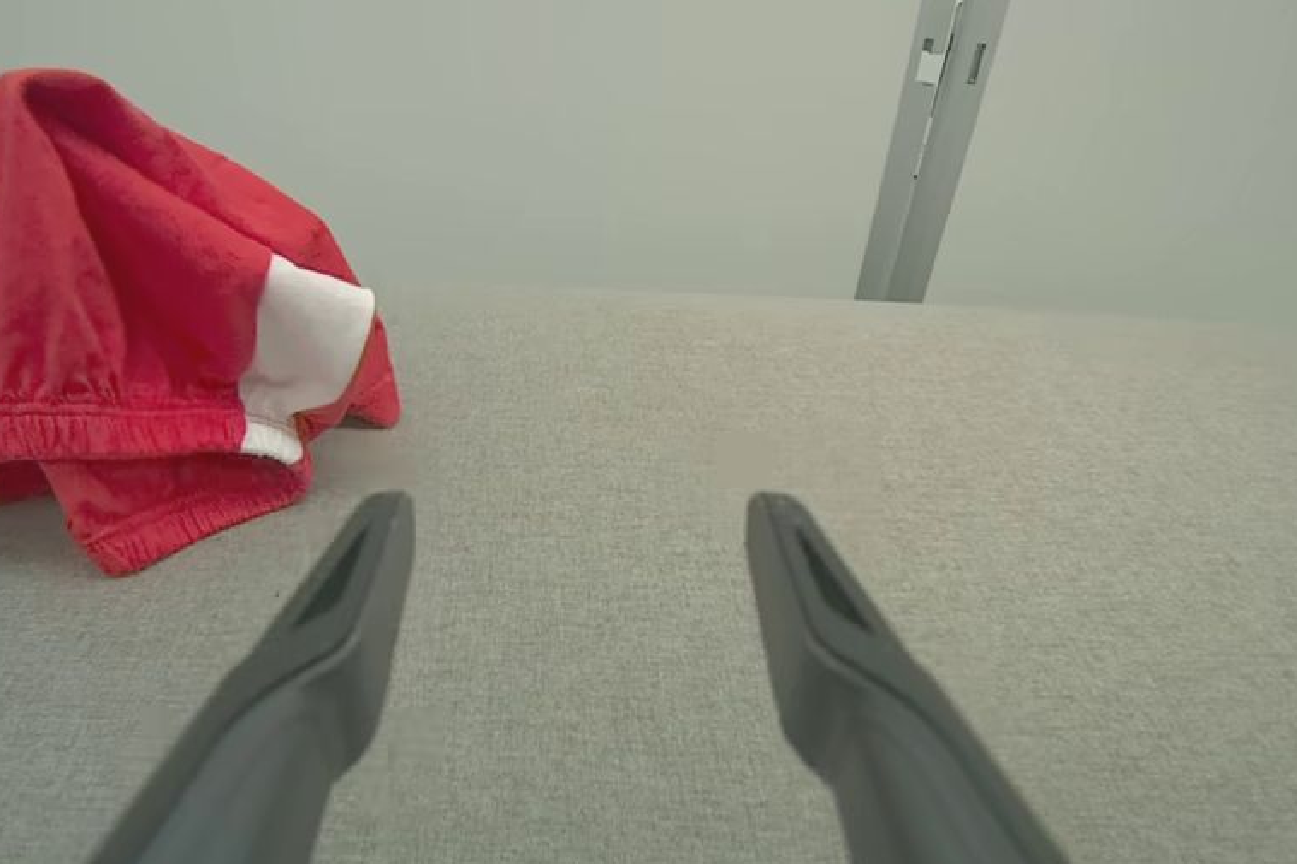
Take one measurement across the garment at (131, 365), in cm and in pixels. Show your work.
Physical span ≈ 13.5 cm
Edges: (76, 539), (201, 148)
Span in pixels = √((201 − 76)² + (539 − 148)²) = 410 px
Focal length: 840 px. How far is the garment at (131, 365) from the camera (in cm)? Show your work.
Depth = focal length × physical span / span in pixels = 840 × 13.5 / 410 = 27.7 cm
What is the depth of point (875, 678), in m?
0.077
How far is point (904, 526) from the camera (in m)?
0.315
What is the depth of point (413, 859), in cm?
21.0
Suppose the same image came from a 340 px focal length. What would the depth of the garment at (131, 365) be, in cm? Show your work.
Depth = focal length × physical span / span in pixels = 340 × 13.5 / 410 = 11.2 cm
